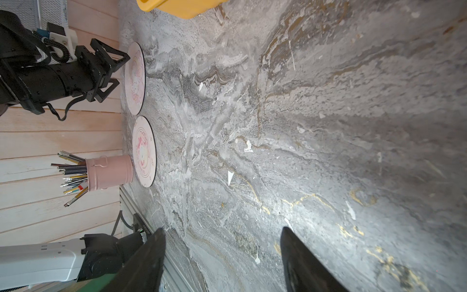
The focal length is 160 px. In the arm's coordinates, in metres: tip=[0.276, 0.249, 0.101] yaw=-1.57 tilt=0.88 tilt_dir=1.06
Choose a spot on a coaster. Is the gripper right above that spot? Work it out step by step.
Coaster: at (143, 138)
Going straight down, the gripper lands at: (294, 195)
Gap right in the image ≈ -0.408 m
Gap up in the image ≈ 0.037 m
Image right, in the arm's axes = (cos(yaw), sin(yaw)) = (cos(-1.57), sin(-1.57)) = (0.001, -1.000)
Image up, in the arm's axes = (-sin(yaw), cos(yaw)) = (1.000, 0.001)
Move = gap right × image right + gap up × image up = -0.408 × (0.001, -1.000) + 0.037 × (1.000, 0.001) = (0.037, 0.408) m
Target = tip + move = (0.276, 0.249) + (0.037, 0.408) = (0.313, 0.657) m
Length of the move = √(0.037² + 0.408²) = 0.410 m
Lined up (within 0.02 m)? 0.410 ≥ 0.02, so no
